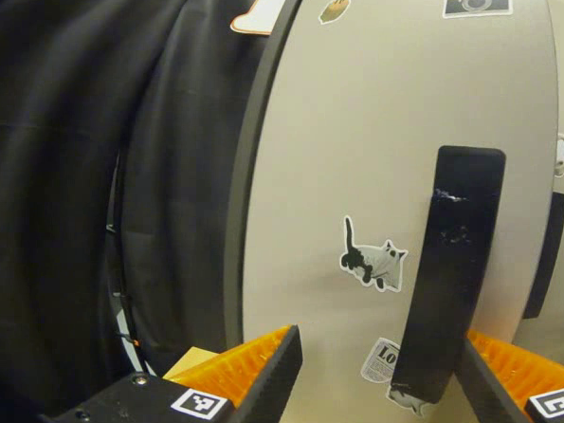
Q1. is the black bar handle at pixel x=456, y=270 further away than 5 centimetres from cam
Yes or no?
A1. yes

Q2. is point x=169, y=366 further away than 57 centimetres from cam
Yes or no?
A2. yes

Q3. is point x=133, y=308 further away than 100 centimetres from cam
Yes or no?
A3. no

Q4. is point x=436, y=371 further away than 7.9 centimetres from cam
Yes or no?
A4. yes

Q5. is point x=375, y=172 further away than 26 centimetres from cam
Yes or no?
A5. no

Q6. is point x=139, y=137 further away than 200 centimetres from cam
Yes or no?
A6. no

